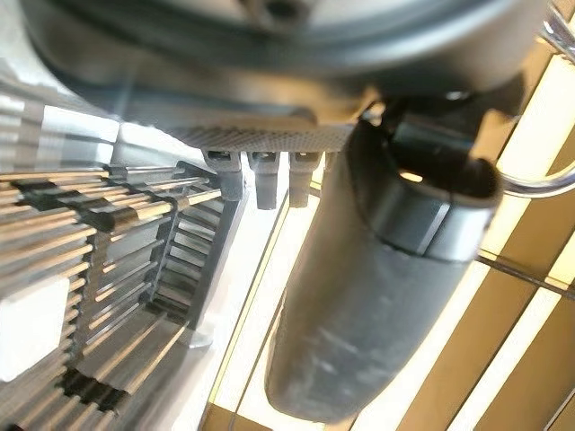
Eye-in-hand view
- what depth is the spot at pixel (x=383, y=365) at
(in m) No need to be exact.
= 0.06
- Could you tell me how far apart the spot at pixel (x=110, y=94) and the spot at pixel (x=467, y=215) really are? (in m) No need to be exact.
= 0.07
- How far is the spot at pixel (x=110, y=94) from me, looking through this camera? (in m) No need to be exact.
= 0.05
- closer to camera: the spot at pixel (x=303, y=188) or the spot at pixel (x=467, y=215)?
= spot at pixel (x=467, y=215)
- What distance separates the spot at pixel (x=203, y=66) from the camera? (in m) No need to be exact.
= 0.05
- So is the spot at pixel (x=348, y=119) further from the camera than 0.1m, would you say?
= no
